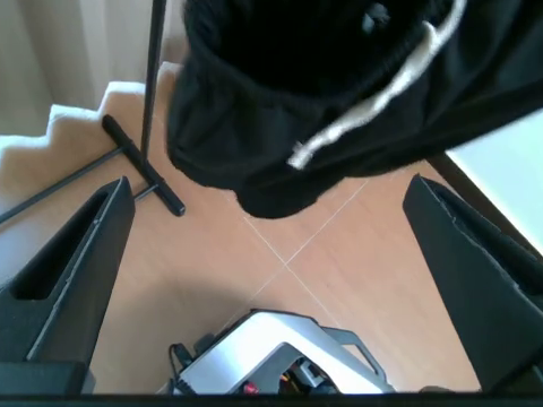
Which is the more faraway one, the surface at (62,97) or the surface at (408,336)? surface at (408,336)
Estimate the camera's range to the surface at (157,268). I need it in m. Digits only. 1.073
Depth order question: does the surface at (17,79) come after the surface at (126,300) going away from the camera? No.
The surface at (232,319) is how far from the camera (m)? Digits only. 1.104
How much distance lies between the surface at (126,300) and the surface at (62,97), point to point (m)? Digits only. 0.619
If you stretched a string from the surface at (17,79) straight to the surface at (53,208), how long would it be (m)? Digits only. 0.382
Say the depth of the surface at (53,208). I need it in m. Digits only. 1.041
